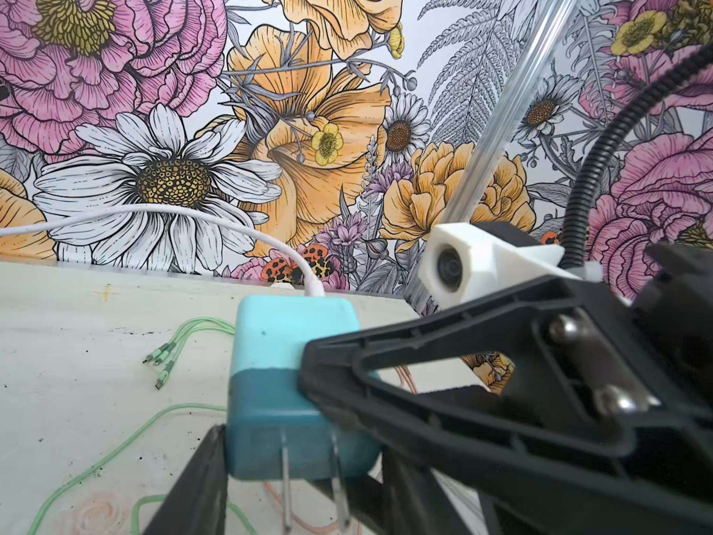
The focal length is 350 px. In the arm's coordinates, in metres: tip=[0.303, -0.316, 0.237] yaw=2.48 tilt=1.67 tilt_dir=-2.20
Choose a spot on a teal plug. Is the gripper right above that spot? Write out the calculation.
Teal plug: pixel (293, 369)
Spot straight below the gripper: (302, 449)
Offset right in the picture: about -0.010 m
Offset up in the picture: about 0.006 m
Picture right, in the arm's axes = (cos(yaw), sin(yaw)) = (cos(2.48), sin(2.48)) = (-0.789, 0.614)
Picture up, in the arm's axes = (-sin(yaw), cos(yaw)) = (-0.614, -0.789)
Move = offset right * picture right + offset up * picture up = -0.010 * (-0.789, 0.614) + 0.006 * (-0.614, -0.789) = (0.004, -0.011) m
New position = tip + move = (0.303, -0.316) + (0.004, -0.011) = (0.307, -0.327) m
Distance to move = sqrt(0.004^2 + (-0.011)^2) = 0.012 m
Lined up (within 0.02 m)? 0.012 < 0.02, so yes
